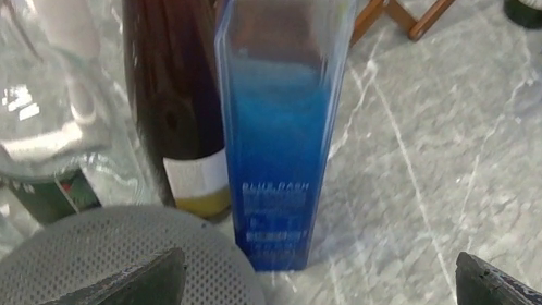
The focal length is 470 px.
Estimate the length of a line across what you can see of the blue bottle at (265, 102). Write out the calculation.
Real size: about 5.7 cm
Edges: (222, 99), (336, 109)
Size in the image = sqrt((336 - 222)^2 + (109 - 99)^2) = 114 px
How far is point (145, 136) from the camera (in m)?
0.338
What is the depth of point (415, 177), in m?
0.493
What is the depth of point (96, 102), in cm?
33.9
